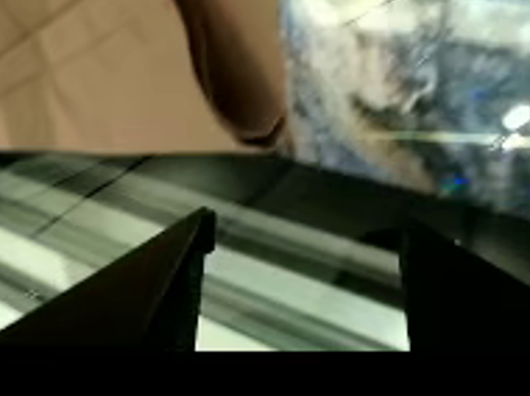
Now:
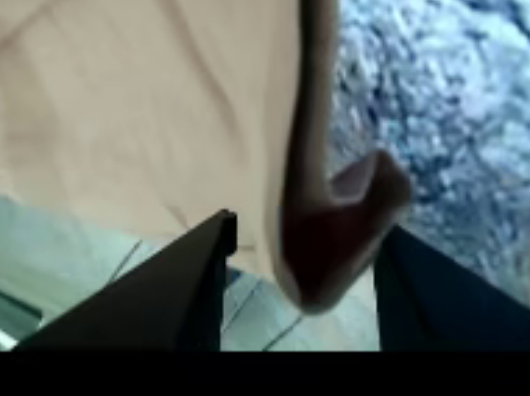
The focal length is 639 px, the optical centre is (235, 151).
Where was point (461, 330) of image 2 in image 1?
on the gripper
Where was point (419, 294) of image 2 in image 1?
on the gripper
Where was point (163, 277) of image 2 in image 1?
on the gripper
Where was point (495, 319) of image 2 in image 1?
on the gripper
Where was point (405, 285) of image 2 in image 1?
on the gripper
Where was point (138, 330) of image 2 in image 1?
on the gripper
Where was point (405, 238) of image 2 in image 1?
on the gripper
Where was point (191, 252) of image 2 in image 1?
on the gripper
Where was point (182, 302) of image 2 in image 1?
on the gripper
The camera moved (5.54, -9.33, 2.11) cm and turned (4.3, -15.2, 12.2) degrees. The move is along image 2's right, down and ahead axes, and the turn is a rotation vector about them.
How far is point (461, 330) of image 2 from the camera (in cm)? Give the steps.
In image 1: it moves with the camera, so can't triangulate
Estimated depth ≈ 10.6 cm
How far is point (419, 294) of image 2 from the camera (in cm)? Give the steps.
In image 1: it moves with the camera, so can't triangulate
Estimated depth ≈ 12.3 cm
